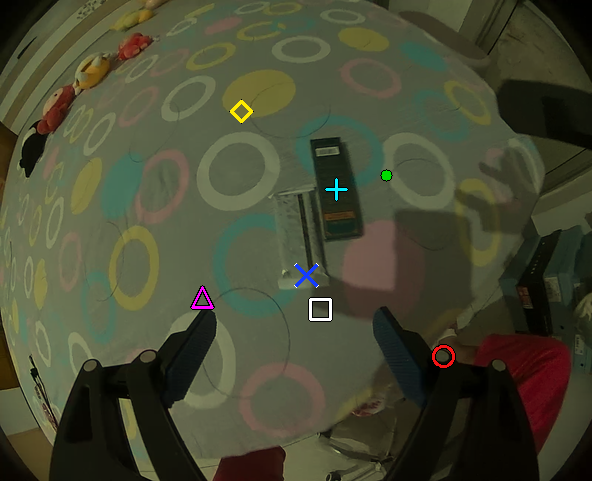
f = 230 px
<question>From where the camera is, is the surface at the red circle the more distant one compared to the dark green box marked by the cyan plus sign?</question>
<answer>no</answer>
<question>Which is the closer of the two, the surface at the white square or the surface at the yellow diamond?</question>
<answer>I'd say the surface at the white square.</answer>
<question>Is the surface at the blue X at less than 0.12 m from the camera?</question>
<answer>no</answer>
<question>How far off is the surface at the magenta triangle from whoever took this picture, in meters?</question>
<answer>I'd estimate 0.231 m.</answer>
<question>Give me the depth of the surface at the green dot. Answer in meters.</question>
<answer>Somewhere near 0.241 m.</answer>
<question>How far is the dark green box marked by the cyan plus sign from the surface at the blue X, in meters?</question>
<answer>The distance is about 0.093 m.</answer>
